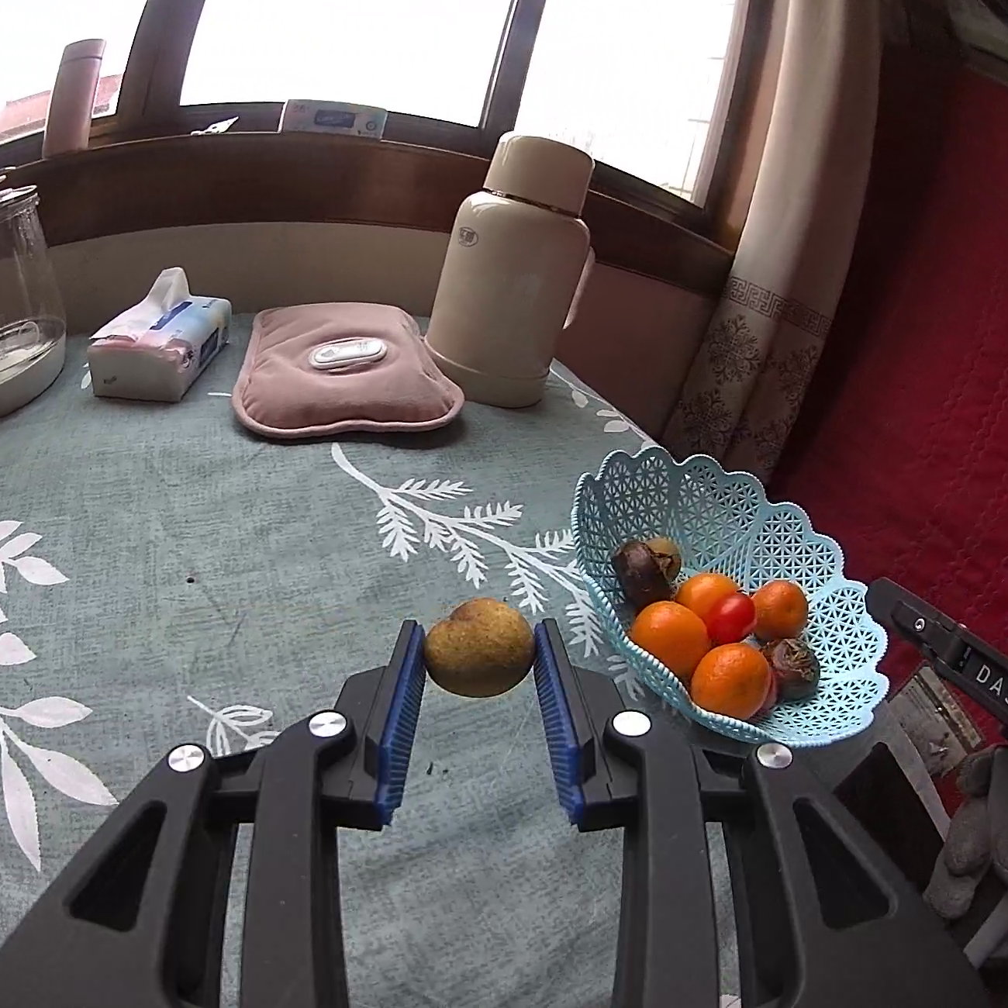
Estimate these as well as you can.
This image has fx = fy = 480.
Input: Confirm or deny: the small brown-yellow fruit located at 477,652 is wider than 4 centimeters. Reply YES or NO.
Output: NO.
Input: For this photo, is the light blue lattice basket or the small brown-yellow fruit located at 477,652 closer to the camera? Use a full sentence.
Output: Depth-wise, of the light blue lattice basket and the small brown-yellow fruit located at 477,652, the nearer is the small brown-yellow fruit.
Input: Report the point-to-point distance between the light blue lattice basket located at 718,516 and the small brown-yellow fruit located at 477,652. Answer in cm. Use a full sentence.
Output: The distance from the light blue lattice basket located at 718,516 to the small brown-yellow fruit located at 477,652 is 26.8 centimeters.
